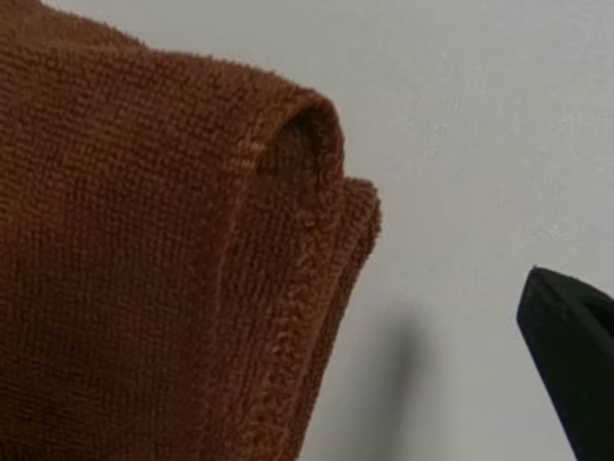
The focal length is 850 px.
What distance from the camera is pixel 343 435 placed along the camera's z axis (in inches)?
7.10

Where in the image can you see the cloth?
[93,420]

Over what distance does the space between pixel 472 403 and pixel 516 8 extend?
7.6cm

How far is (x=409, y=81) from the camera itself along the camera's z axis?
17.3 centimetres

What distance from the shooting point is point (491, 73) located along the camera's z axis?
17.2 cm

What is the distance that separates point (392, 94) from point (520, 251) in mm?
39

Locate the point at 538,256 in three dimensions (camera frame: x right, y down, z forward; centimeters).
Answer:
(4.3, 0.6, 17.5)

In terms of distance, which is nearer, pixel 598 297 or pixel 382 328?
pixel 598 297

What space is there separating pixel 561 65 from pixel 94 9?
9.1cm

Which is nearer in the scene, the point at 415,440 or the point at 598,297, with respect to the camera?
the point at 598,297

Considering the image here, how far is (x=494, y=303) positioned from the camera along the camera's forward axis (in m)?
0.176

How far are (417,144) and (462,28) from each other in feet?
0.074

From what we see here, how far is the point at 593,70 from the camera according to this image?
171 millimetres

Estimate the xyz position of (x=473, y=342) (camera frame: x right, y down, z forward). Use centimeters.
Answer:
(3.2, 2.3, 17.7)

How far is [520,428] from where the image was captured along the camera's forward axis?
0.584ft

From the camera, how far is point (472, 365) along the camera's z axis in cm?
17.7

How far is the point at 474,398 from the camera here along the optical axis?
17.8cm
